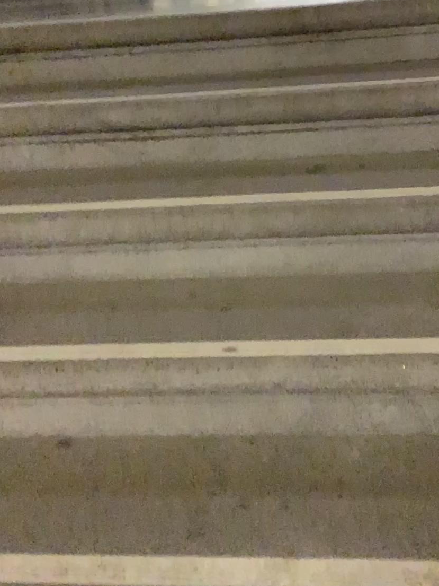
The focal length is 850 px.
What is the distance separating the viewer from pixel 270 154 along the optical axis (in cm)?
180

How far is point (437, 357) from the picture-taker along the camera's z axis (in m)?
1.27

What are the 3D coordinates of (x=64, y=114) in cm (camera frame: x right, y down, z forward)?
(-36, -41, 194)

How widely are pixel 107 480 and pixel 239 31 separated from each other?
1234 millimetres

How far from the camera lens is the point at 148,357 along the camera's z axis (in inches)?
53.6

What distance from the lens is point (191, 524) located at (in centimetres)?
120

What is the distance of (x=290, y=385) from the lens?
52.4 inches

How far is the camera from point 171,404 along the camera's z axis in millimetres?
1414

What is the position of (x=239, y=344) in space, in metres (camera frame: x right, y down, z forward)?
(0.03, 0.08, 1.36)

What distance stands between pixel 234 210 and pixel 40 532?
666 mm

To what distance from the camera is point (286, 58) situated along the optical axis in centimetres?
200

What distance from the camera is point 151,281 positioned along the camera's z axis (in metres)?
1.63

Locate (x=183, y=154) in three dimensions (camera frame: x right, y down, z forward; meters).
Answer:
(-0.08, -0.30, 1.83)

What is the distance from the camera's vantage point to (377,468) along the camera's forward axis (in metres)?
1.27

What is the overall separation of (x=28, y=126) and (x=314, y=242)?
2.50 ft
